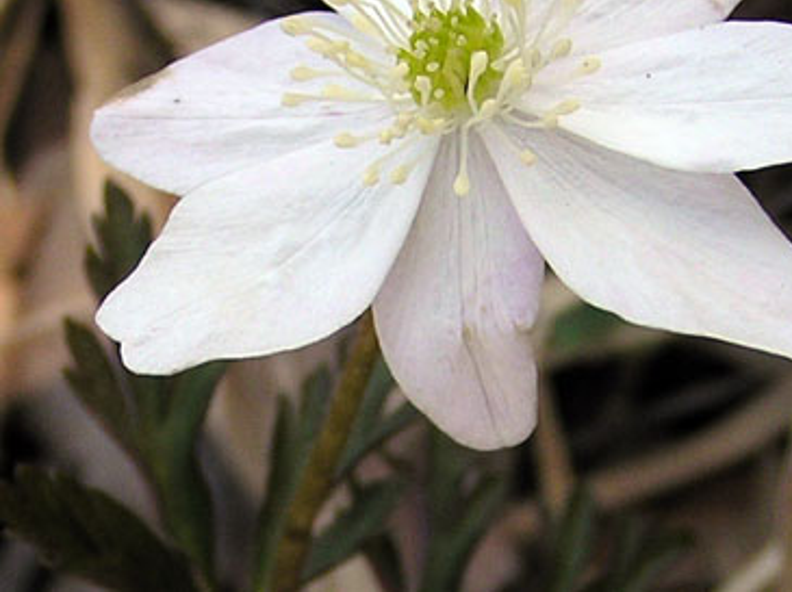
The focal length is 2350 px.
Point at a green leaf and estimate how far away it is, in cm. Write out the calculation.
Position in the image: (148, 400)
Endpoints: (109, 183), (200, 573)
Size in pixels = sqrt((200 - 109)^2 + (573 - 183)^2) = 400 px
True size ≈ 1.9 cm
Depth = focal length * true size / size in pixels = 2350 * 1.9 / 400 = 11.2 cm
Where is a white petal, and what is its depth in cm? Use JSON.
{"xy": [738, 96], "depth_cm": 10.0}
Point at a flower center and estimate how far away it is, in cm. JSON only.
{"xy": [441, 35], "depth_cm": 10.6}
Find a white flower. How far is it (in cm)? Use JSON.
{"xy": [491, 113], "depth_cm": 10.4}
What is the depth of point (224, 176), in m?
0.104
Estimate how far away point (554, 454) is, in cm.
14.6
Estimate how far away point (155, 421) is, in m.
0.114
